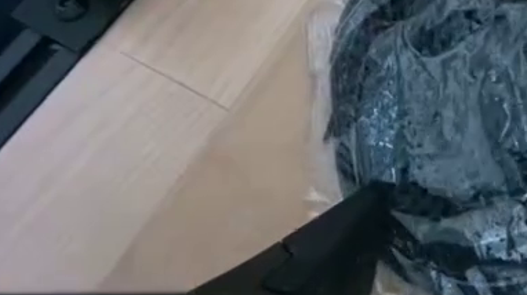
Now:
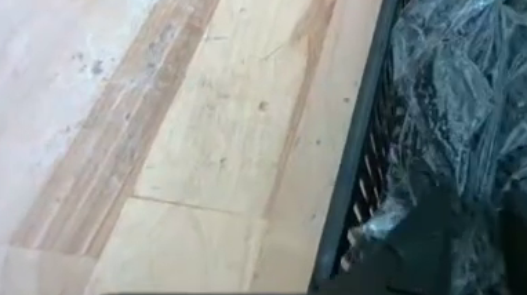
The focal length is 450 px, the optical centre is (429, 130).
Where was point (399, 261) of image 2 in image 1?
on the gripper
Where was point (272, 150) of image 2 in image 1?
out of view
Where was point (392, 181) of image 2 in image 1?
moved
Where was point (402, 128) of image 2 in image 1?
moved
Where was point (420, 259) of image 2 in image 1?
on the gripper
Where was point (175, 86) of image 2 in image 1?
out of view
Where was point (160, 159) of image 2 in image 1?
out of view
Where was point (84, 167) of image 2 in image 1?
out of view
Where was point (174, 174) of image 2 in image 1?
out of view
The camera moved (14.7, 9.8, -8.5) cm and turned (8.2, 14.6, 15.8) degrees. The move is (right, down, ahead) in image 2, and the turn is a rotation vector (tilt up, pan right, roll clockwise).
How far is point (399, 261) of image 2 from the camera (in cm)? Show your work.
Same point in image 1: it moves with the camera, so can't triangulate
Depth ≈ 6.8 cm
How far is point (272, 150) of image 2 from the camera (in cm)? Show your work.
Same point in image 1: out of view, so can't triangulate
Depth ≈ 16.8 cm
